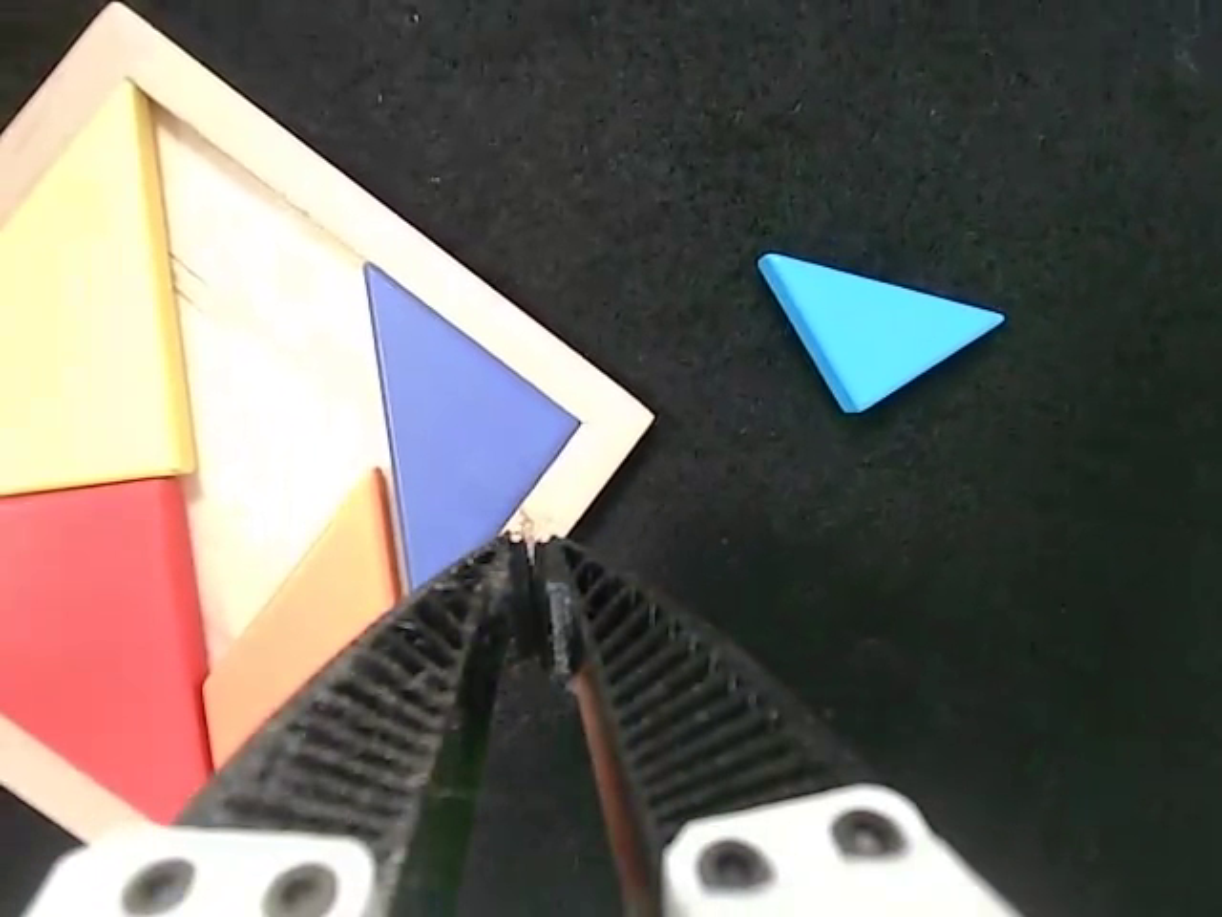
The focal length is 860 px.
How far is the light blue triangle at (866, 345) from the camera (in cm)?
16.2
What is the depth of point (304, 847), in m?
0.076
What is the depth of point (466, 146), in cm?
15.8
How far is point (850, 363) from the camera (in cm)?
15.8
